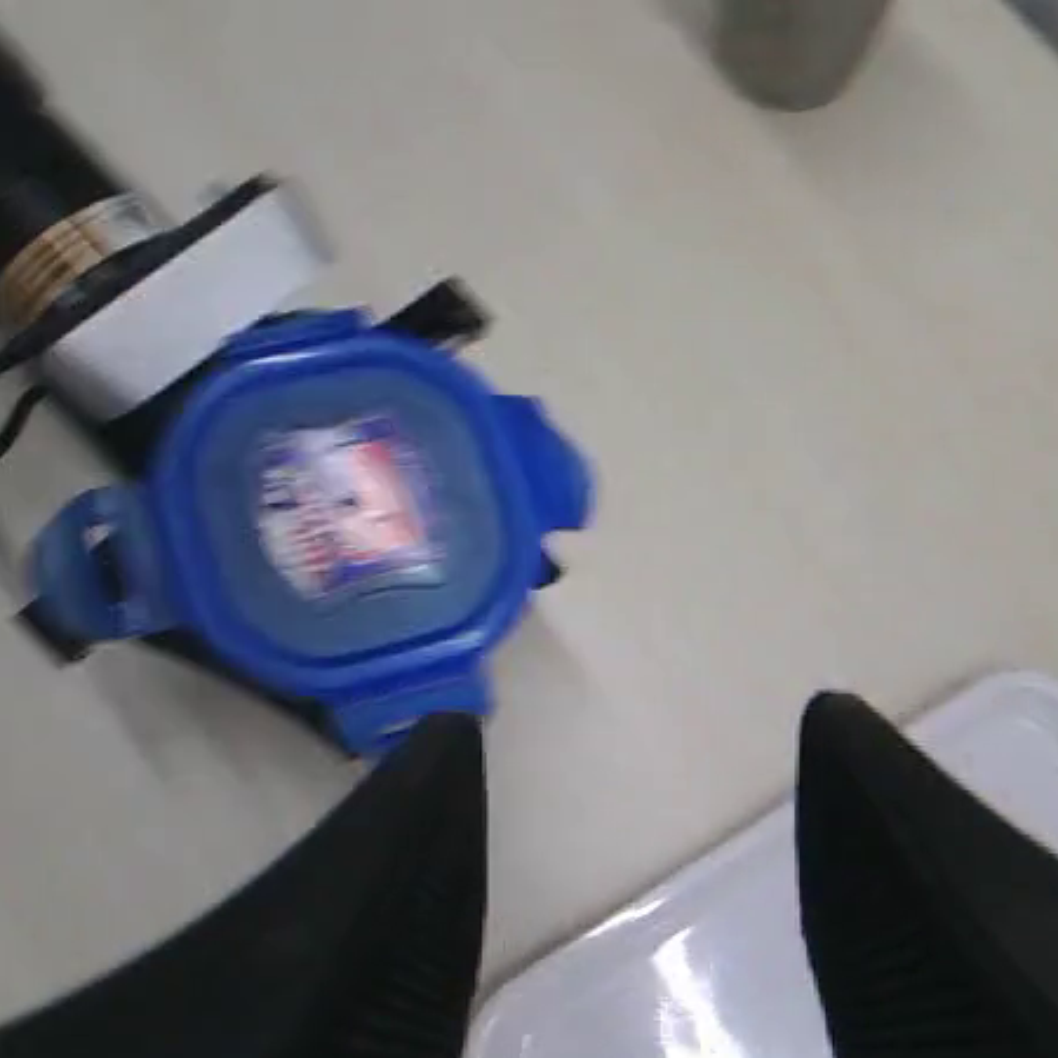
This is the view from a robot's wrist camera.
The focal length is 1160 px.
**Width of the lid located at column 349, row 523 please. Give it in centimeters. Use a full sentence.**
The breadth of the lid located at column 349, row 523 is about 8.4 centimeters.

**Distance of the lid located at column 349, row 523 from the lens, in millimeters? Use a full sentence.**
The distance from the camera to the lid located at column 349, row 523 is 273 millimeters.

